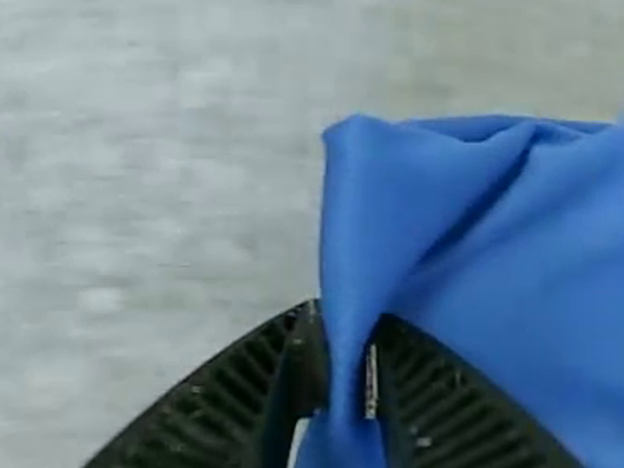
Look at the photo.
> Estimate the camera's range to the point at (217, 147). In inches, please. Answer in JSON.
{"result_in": 11.0}
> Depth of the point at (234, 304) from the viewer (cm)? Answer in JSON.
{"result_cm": 27.6}
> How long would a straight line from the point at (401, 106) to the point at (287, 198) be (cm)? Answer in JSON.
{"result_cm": 6.0}
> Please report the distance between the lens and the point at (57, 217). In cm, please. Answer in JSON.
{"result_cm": 26.9}
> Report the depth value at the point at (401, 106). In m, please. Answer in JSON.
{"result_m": 0.294}
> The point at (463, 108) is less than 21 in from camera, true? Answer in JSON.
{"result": true}
